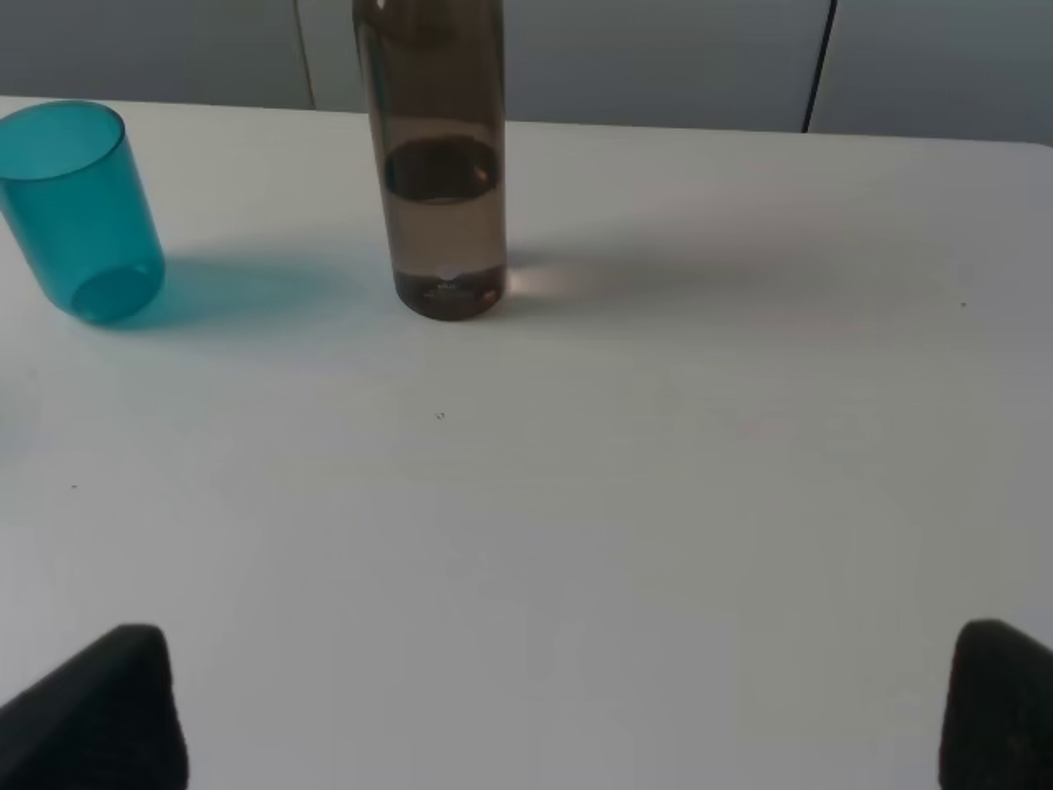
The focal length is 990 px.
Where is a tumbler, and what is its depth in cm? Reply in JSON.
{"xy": [81, 204], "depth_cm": 47.6}
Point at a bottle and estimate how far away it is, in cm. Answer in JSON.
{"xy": [431, 157], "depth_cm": 45.8}
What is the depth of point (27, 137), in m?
0.49
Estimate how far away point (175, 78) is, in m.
0.82
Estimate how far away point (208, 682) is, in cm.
39.0
